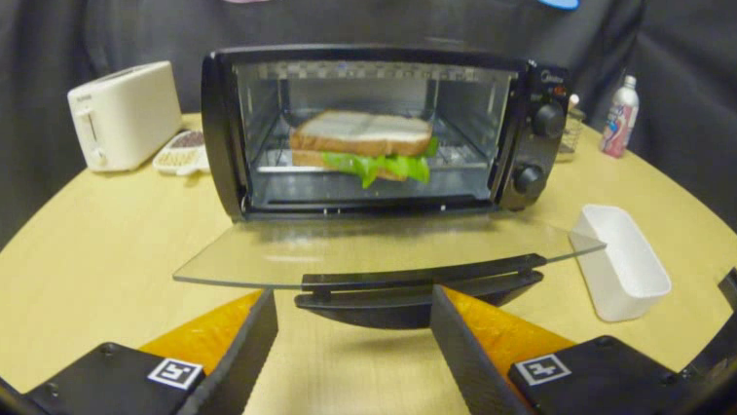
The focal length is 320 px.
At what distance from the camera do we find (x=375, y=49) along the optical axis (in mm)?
208

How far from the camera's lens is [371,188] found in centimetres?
32.5

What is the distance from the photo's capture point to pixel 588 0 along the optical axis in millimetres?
525

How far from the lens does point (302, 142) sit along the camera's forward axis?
286 millimetres

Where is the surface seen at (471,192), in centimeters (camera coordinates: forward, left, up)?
(33.0, -11.1, 1.7)

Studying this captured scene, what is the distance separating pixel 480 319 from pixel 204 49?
0.80 meters

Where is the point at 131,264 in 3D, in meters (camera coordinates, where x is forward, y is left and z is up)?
(0.256, 0.238, -0.076)

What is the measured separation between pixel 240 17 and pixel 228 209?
0.58 meters

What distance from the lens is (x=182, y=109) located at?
692 mm

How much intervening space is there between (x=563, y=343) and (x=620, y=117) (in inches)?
25.14

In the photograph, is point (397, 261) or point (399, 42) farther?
point (399, 42)

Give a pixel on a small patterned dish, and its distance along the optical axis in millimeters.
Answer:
(181, 152), 434 millimeters

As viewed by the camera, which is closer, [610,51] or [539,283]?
[539,283]

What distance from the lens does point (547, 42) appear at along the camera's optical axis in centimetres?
62.3

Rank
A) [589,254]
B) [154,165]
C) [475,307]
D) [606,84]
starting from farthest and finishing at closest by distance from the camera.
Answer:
1. [606,84]
2. [154,165]
3. [589,254]
4. [475,307]

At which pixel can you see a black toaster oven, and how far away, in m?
[544, 132], 0.265 m

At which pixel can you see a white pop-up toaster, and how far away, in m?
[123,115], 0.357 m

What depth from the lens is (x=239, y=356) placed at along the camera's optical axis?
0.299 feet

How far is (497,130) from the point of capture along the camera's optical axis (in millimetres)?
292

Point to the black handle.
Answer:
[414, 296]

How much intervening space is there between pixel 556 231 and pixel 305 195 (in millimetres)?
289

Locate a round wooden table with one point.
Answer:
[101, 274]

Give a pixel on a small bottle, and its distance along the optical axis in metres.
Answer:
(619,116), 0.472 metres
